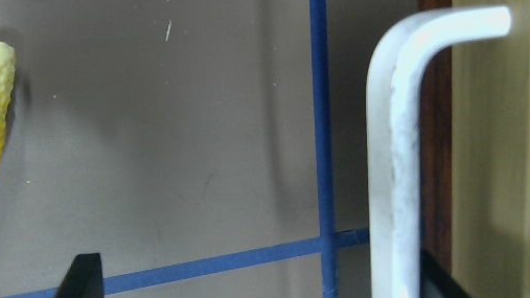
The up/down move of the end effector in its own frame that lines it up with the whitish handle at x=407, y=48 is 71 mm up.
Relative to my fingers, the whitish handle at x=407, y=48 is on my right.
